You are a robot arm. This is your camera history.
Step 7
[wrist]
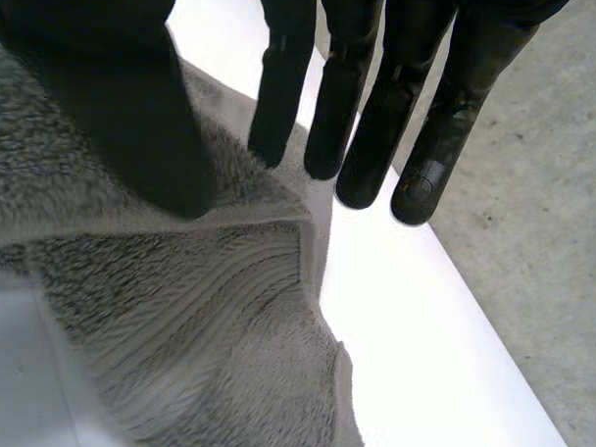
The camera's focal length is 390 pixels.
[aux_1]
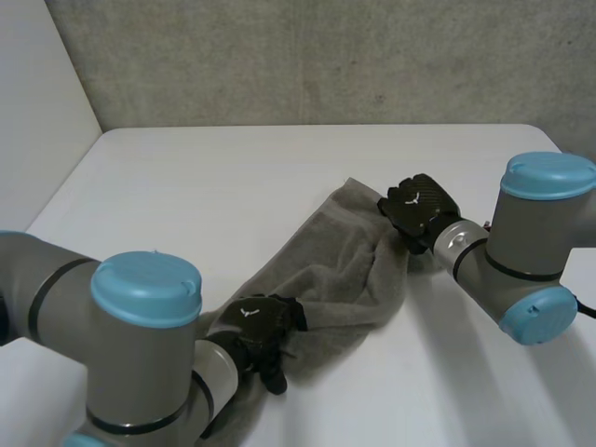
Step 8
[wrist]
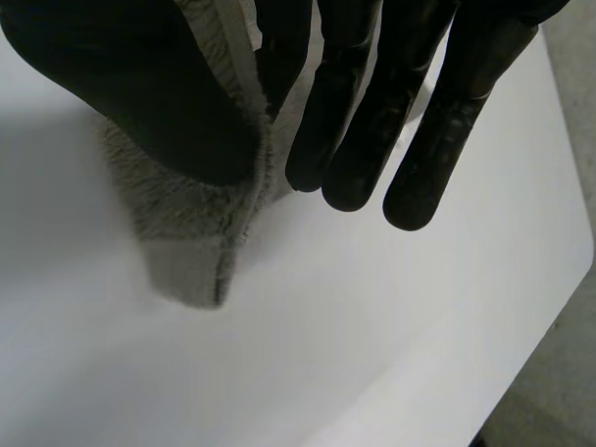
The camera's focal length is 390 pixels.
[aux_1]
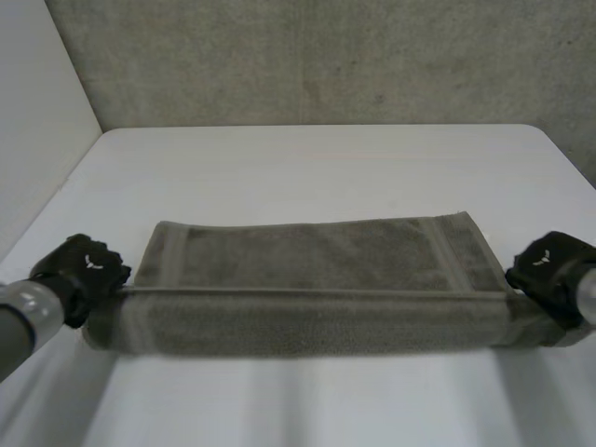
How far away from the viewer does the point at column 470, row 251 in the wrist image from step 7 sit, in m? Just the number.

0.566

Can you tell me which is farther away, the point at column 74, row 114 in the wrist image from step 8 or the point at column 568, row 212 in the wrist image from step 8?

point at column 568, row 212 in the wrist image from step 8

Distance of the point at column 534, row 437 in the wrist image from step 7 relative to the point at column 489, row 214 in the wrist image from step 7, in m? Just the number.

0.282

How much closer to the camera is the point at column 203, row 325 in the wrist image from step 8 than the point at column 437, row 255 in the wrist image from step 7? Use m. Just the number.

0.338

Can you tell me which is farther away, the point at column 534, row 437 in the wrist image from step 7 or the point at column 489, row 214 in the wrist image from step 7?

point at column 489, row 214 in the wrist image from step 7

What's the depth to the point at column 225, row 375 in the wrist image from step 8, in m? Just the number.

0.215

